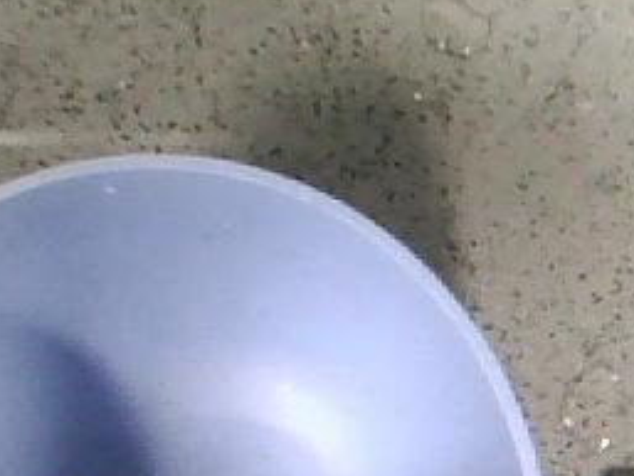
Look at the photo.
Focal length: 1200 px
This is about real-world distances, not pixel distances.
The distance separating the point at [205, 136] and the point at [346, 368] is roughly 3.1 inches.
In the real scene, the point at [144, 299] and the point at [487, 43] are separated by 4.3 inches, point to point.
The Euclidean distance from the point at [418, 171] to the point at [541, 173] measures 1.2 inches.
The camera sees the point at [346, 368] at a depth of 10.7 inches.
Measured from the camera, the point at [541, 173] is 11.7 inches away.
